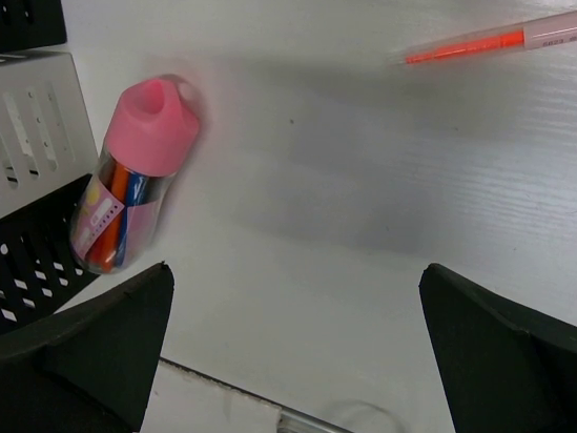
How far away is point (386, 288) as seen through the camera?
0.241m

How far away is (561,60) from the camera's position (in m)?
0.155

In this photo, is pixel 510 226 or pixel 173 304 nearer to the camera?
pixel 510 226

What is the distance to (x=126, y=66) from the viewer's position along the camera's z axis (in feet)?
0.775

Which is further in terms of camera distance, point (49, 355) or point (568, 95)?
point (568, 95)

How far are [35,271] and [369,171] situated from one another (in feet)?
0.699

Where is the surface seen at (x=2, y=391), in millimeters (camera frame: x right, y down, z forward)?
(-44, 27, 66)

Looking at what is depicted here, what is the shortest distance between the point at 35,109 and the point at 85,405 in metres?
0.199

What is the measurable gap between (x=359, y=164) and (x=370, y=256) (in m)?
0.056

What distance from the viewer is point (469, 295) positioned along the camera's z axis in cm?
10.7

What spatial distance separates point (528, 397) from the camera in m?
0.079

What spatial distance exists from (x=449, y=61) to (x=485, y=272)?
10.9cm

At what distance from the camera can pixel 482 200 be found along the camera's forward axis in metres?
0.194

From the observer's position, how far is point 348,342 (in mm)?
274

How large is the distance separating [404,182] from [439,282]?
86 millimetres

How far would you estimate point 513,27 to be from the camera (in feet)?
0.510

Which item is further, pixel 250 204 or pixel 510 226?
pixel 250 204

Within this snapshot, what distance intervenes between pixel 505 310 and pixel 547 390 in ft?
0.083

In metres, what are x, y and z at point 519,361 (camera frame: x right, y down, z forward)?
(0.047, 0.029, 0.081)

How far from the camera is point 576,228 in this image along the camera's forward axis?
0.183m

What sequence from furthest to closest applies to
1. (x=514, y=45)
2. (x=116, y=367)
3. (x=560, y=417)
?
(x=514, y=45), (x=116, y=367), (x=560, y=417)

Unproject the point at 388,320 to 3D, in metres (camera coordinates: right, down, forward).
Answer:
(0.061, 0.063, 0.252)

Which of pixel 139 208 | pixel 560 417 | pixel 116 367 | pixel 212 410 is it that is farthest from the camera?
pixel 212 410
